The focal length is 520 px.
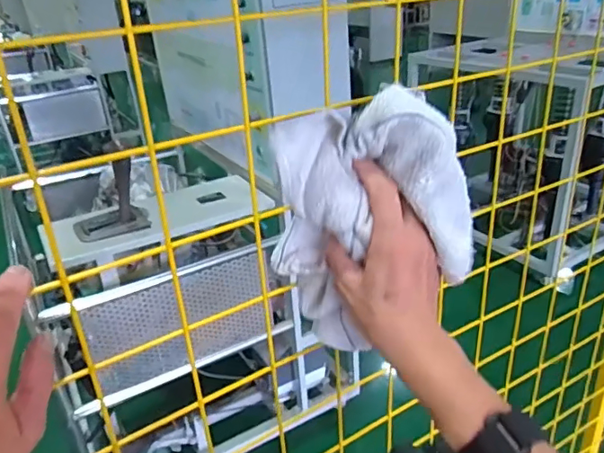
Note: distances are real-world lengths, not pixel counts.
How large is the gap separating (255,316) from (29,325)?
0.592 meters

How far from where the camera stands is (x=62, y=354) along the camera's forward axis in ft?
4.710

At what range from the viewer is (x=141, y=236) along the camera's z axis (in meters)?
1.223

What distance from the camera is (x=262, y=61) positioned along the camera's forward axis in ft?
4.185

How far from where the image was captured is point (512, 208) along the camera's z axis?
2.687m

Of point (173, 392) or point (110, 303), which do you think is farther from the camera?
point (173, 392)

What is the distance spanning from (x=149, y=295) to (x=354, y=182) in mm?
1055

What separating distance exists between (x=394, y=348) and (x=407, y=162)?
130 mm

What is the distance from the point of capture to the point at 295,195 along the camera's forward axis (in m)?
0.379

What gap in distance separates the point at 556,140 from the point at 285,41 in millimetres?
1485

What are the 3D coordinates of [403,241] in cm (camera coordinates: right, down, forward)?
(7.1, 1.0, 36.7)

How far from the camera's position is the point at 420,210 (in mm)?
367

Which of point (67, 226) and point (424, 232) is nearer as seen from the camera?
point (424, 232)

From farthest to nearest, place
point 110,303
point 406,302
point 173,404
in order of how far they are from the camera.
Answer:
point 173,404 → point 110,303 → point 406,302

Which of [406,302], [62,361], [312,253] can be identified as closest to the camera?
[406,302]

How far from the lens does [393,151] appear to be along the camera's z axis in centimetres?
37.2

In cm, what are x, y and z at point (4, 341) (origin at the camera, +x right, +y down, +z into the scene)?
(-16.4, 6.4, 28.8)

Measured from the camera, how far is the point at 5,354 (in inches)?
11.31

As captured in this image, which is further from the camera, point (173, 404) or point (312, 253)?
point (173, 404)

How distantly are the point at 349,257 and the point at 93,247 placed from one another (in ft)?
3.351

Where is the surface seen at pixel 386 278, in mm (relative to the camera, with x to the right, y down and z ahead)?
(58, 36, 362)

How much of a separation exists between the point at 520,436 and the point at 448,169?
178 millimetres

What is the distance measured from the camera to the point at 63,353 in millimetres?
1432
